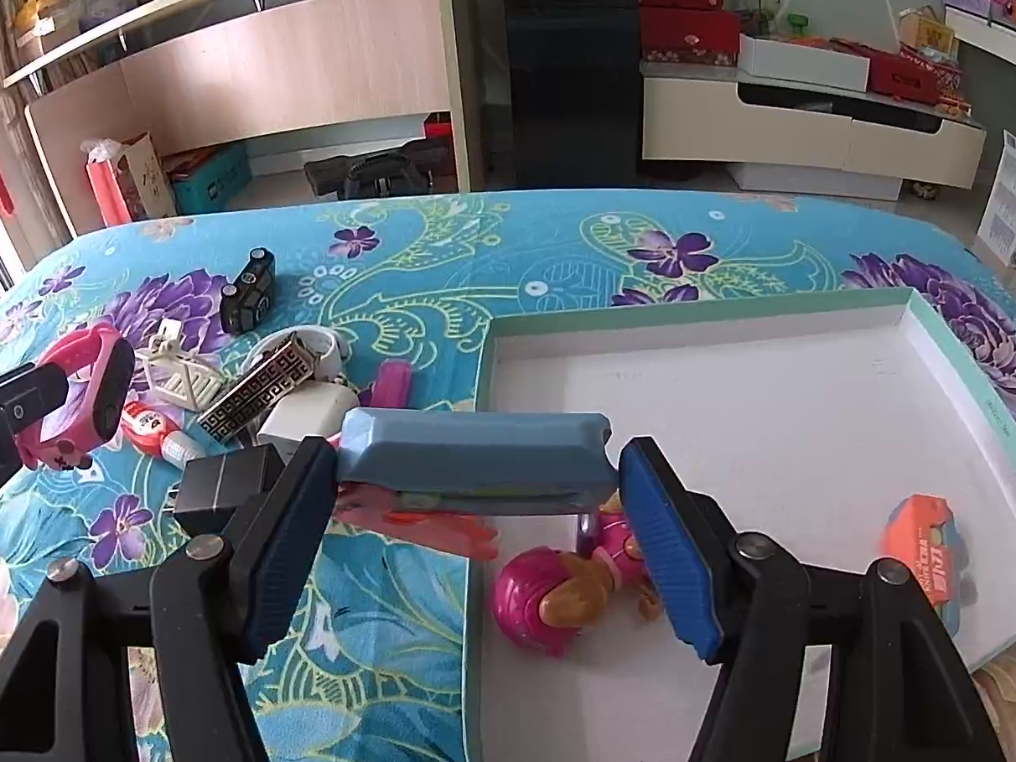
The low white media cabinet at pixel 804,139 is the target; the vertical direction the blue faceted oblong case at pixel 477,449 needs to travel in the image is up.
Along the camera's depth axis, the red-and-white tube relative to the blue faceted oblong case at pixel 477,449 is farther.
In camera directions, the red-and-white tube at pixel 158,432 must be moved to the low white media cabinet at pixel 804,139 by 1105mm to the right, 553mm up and 917mm forward.
